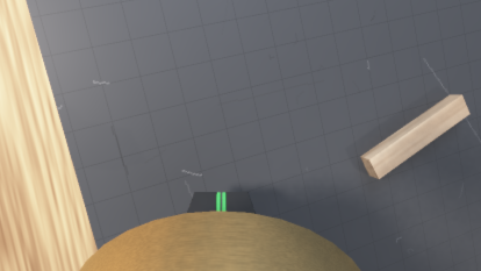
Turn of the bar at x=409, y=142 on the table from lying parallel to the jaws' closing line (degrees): 29
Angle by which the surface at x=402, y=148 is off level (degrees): 0
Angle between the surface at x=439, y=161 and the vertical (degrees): 90
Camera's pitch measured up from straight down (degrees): 19
